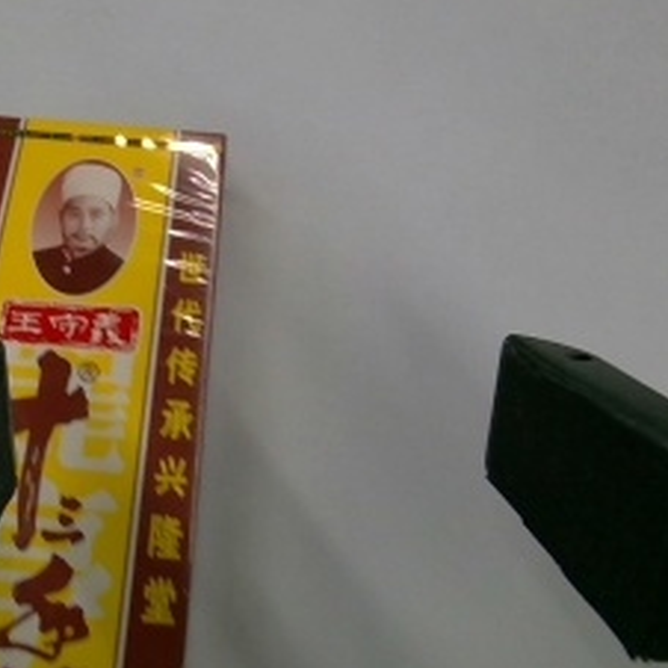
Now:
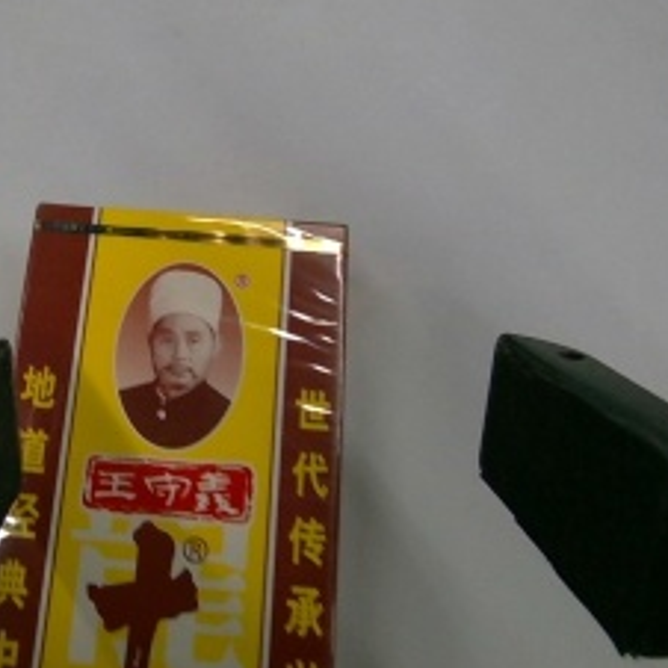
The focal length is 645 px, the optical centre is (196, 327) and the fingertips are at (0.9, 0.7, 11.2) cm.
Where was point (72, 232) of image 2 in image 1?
[2, 135]
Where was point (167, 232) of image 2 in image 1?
[79, 136]
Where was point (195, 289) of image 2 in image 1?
[100, 178]
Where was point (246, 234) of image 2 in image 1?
[143, 139]
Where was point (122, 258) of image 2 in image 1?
[42, 155]
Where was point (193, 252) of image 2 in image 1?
[100, 151]
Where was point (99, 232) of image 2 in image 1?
[23, 135]
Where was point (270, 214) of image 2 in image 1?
[164, 126]
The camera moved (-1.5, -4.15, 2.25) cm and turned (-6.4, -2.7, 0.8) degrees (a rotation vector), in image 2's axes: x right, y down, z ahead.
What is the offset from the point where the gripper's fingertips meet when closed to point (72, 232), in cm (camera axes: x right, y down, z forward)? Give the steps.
Same point in image 1: (2, 135)
Lens distortion: small
With the camera's turn undone = (2, 135) rotated by (6.4, 2.7, -0.8) degrees = (24, 59)
Disparity in y = 59 - 232 = -173 px
Pixels from centre = 59 - 327 = -268 px
Depth = (focal length * move down - pixels from centre * move ahead) / disparity = (645 * (-4.15) - (-268) * 2.25) / (-173) = (-2676.75 - (-603)) / (-173) = -2073.75 / (-173) = 12.0 cm
Right of the camera = (x - centre x) * depth / focal length = (72 - 196) * 12.0 / 645 = -2.3 cm
Down from the camera = (y - centre y) * depth / focal length = (232 - 327) * 12.0 / 645 = -1.8 cm
From the fingertips = (right, down, depth) - fingertips = (-2.3, -1.8, 12.0) - (0.9, 0.7, 11.2) = (-3.2, -2.5, 0.8) cm
Between the fingers? no
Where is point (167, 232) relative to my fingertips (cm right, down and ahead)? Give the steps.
Same point in image 1: (79, 136)
Lens distortion: small
With the camera's turn undone = (79, 136) rotated by (6.4, 2.7, -0.8) degrees = (103, 58)
Disparity in y = 58 - 232 = -174 px
Pixels from centre = 58 - 327 = -269 px
Depth = (focal length * move down - pixels from centre * move ahead) / disparity = (645 * (-4.15) - (-269) * 2.25) / (-174) = (-2676.75 - (-605.25)) / (-174) = -2071.5 / (-174) = 11.9 cm
Right of the camera = (x - centre x) * depth / focal length = (167 - 196) * 11.9 / 645 = -0.5 cm
Down from the camera = (y - centre y) * depth / focal length = (232 - 327) * 11.9 / 645 = -1.8 cm
From the fingertips = (right, down, depth) - fingertips = (-0.5, -1.8, 11.9) - (0.9, 0.7, 11.2) = (-1.4, -2.5, 0.7) cm
Between the fingers? no
